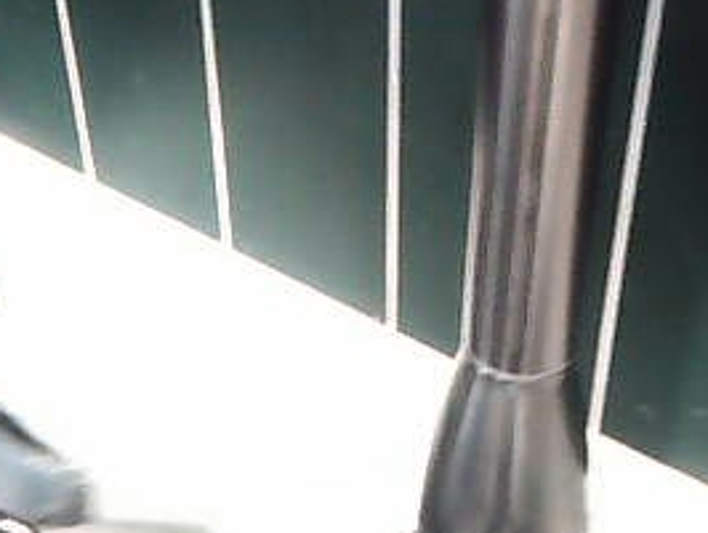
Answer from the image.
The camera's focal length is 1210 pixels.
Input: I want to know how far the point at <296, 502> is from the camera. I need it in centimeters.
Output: About 41.7 cm from the camera.
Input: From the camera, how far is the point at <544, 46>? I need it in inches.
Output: Close to 8.4 in.
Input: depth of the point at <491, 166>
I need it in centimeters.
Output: Looks like 22.9 cm.
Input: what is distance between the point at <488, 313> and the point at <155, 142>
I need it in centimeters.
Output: Best guess: 23.1 cm.
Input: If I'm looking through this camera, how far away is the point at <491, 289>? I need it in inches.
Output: Estimated at 9.6 in.
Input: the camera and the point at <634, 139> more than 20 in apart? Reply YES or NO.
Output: NO
